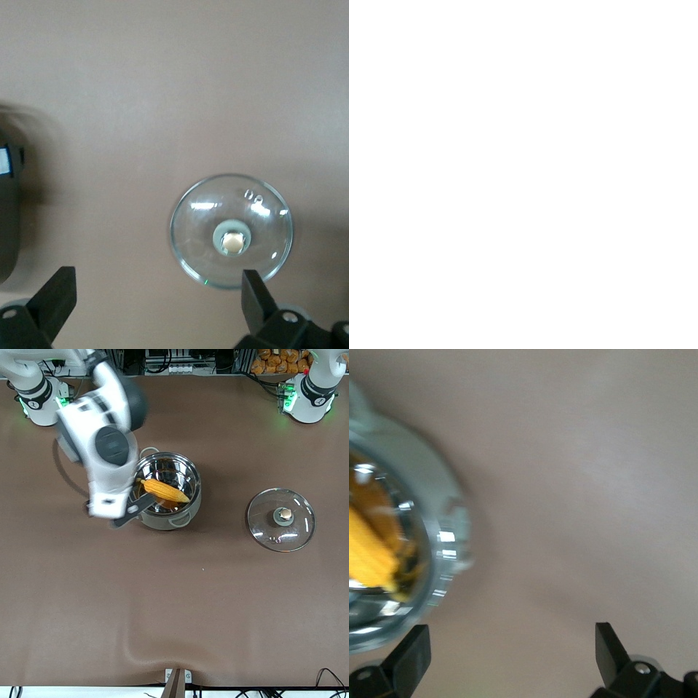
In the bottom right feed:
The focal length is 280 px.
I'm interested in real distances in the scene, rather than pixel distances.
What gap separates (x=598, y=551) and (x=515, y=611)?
0.537ft

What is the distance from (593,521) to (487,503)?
0.152 m

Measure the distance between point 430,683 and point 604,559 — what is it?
376 mm

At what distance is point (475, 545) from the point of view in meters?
0.407

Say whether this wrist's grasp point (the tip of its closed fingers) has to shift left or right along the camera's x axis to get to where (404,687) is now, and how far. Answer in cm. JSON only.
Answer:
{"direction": "left", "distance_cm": 4.6}

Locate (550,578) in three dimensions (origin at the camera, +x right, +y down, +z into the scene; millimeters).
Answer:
(42, 84, 432)

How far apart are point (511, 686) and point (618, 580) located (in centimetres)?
28.1

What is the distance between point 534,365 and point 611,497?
0.640 feet

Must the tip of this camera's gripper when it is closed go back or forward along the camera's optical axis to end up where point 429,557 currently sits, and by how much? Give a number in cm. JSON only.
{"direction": "forward", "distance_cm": 10.7}

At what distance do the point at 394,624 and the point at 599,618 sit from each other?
316mm

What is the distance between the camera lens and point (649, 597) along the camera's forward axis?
17.87 inches

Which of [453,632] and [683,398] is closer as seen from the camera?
[683,398]

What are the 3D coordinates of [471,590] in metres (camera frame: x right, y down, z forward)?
(-0.079, 0.102, 0.433)

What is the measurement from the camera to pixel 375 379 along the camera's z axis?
32.6 cm

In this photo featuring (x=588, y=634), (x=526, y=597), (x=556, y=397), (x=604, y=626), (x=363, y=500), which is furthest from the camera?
(x=588, y=634)

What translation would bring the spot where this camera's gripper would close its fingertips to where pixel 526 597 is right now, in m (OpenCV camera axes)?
(0.010, 0.057, 0.279)

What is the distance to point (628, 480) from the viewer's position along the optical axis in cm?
38.1

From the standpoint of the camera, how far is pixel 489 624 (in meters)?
0.459

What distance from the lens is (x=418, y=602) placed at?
0.938ft

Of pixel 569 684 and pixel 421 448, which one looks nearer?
pixel 421 448

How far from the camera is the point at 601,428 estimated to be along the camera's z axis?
35.5cm

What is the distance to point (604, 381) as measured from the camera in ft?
1.100

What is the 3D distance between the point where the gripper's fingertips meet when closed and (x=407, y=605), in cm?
17.2

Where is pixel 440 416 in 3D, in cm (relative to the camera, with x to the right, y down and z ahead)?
(-10.0, -13.0, 34.3)

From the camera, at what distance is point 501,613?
452mm

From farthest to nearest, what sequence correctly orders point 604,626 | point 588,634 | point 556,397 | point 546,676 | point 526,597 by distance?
point 546,676
point 588,634
point 526,597
point 556,397
point 604,626

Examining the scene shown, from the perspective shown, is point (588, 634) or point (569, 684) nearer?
point (588, 634)
